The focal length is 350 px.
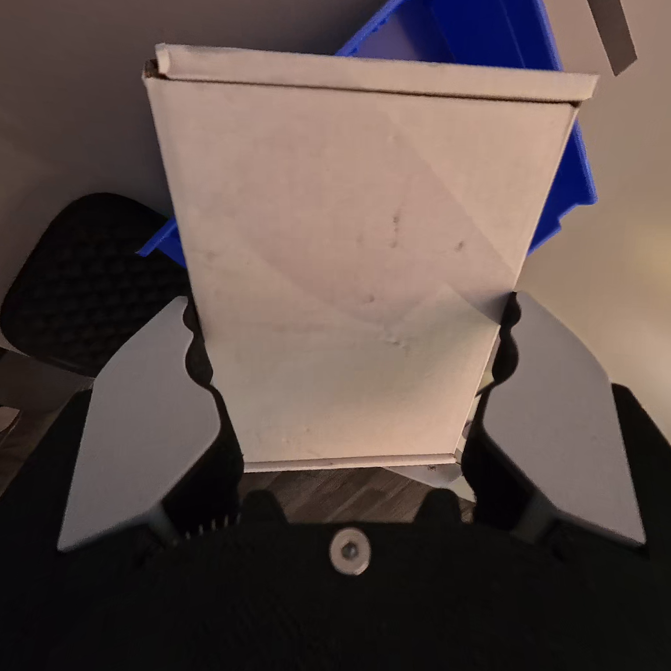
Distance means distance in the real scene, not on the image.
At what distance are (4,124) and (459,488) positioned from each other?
2.936ft

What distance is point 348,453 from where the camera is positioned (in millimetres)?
163

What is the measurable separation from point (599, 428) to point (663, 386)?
3.046 feet

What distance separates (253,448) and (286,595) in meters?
0.112

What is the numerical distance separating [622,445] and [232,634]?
0.073 metres

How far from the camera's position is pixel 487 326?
0.123 metres

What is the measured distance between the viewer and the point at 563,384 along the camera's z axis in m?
0.081

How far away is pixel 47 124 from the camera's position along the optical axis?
257 mm

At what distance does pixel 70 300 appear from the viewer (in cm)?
32.0

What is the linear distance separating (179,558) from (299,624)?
1.9 centimetres

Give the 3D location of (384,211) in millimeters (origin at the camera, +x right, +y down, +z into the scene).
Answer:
(15, -36, 98)

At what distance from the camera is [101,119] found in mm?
260

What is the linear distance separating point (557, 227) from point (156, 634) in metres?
0.338

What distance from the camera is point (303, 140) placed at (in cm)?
8.7

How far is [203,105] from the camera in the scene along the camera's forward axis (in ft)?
0.267

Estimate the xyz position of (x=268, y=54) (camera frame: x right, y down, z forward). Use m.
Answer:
(-0.015, -0.064, 0.076)

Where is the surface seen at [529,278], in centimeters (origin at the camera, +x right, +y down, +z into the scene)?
(26.8, -8.0, 46.1)

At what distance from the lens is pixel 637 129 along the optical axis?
346 millimetres
